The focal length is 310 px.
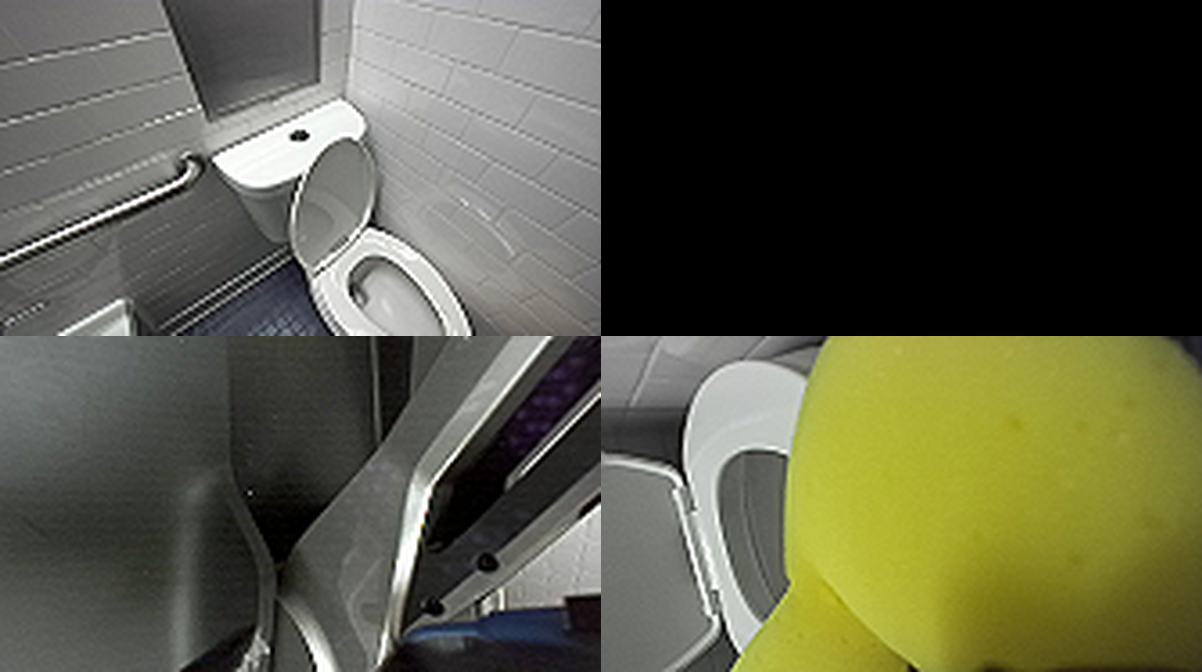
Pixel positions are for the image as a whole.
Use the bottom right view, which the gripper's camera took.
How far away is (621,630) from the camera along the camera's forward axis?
416mm

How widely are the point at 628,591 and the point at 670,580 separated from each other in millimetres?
49

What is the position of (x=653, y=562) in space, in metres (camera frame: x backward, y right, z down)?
(-0.446, -0.345, 0.081)

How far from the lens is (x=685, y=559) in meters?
0.466

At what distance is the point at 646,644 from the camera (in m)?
0.428

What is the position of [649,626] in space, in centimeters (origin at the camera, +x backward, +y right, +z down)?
(-43.3, -34.1, 16.9)

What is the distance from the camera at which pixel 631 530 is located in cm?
44.2

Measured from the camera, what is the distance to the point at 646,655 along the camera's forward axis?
42.6 centimetres

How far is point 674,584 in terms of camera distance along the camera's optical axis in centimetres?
45.5

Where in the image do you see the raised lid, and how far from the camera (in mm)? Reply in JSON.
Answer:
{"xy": [646, 559], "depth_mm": 443}

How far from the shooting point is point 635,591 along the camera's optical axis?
0.431m

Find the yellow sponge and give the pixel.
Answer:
(996, 505)

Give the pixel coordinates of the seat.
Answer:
(710, 434)

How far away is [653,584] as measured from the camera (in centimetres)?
44.2
